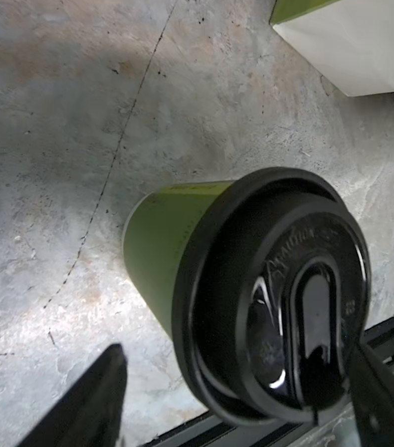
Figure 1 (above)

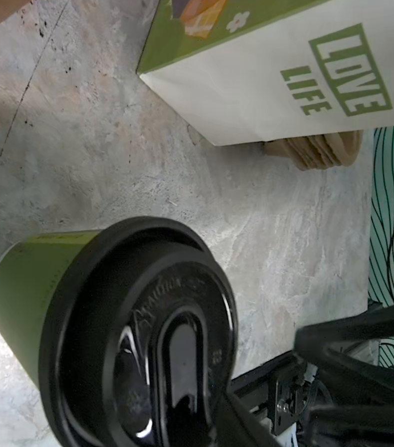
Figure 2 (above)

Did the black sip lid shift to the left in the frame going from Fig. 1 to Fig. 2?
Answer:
Yes.
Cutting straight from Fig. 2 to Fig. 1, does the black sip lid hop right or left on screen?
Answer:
Right.
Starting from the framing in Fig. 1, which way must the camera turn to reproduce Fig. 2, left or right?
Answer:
Right.
